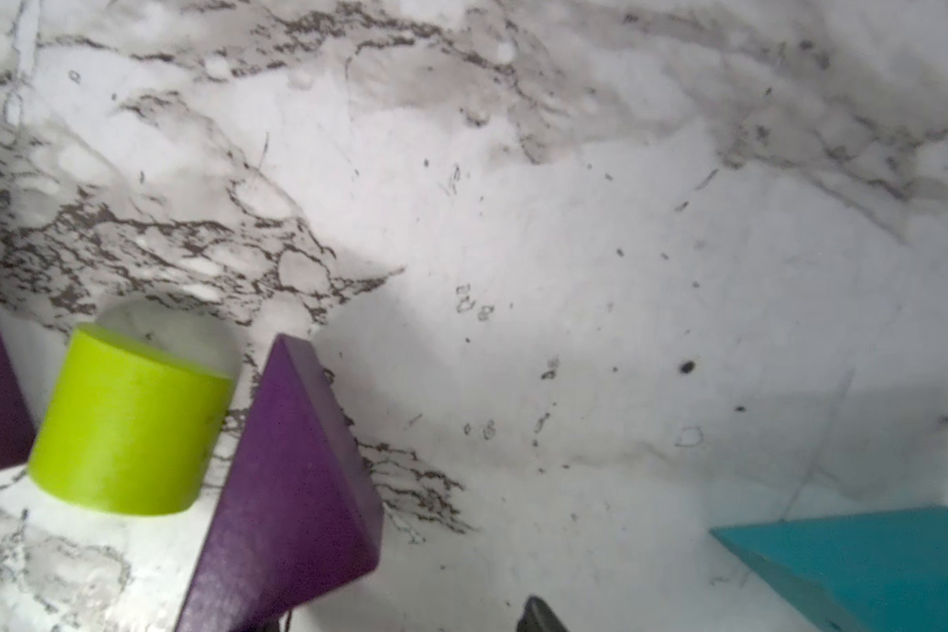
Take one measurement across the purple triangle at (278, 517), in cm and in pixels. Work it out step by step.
True size ≈ 2.9 cm
Opposite edges: (220, 497), (379, 552)
Size in pixels = sqrt((379 - 220)^2 + (552 - 497)^2) = 168 px
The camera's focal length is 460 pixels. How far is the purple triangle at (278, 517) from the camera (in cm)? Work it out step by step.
Depth = focal length * true size / size in pixels = 460 * 2.9 / 168 = 7.9 cm
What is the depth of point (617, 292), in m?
0.107
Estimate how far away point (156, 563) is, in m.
0.106
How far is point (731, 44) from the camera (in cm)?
10.7
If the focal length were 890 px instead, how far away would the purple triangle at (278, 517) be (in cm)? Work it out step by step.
Depth = focal length * true size / size in pixels = 890 * 2.9 / 168 = 15.4 cm
